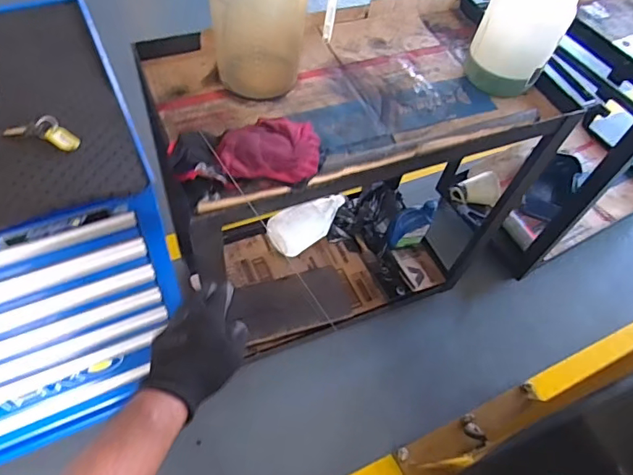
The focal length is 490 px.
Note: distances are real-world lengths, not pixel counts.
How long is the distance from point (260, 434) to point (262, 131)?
0.950 meters

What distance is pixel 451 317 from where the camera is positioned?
1618mm

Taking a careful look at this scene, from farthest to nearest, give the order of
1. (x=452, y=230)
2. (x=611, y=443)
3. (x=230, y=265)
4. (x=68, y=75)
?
(x=452, y=230), (x=230, y=265), (x=68, y=75), (x=611, y=443)

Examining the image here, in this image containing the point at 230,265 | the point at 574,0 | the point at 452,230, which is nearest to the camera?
the point at 574,0

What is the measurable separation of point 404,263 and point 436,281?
130 mm

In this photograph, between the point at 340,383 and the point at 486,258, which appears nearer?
the point at 340,383

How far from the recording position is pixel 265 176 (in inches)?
31.40

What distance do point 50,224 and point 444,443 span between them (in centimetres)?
118.2

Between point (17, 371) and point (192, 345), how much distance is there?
60.4 cm

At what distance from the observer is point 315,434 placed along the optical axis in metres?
1.453

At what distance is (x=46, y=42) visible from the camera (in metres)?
0.827

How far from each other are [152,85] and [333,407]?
41.23 inches

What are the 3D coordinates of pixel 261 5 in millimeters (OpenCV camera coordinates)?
(-93, -391, 818)

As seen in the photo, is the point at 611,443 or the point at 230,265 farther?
the point at 230,265

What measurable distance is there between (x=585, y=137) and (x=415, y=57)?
149.1 cm

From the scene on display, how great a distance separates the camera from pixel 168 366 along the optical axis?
20.21 inches

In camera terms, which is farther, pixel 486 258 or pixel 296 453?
pixel 486 258

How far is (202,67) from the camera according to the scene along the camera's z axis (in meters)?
1.030

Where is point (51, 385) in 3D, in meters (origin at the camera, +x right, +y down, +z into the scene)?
(-0.540, 0.301, 0.979)

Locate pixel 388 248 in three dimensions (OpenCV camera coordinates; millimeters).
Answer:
(246, 36, 1690)

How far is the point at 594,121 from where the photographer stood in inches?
88.41

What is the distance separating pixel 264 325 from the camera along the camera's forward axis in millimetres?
1559

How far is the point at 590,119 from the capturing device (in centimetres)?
226.9
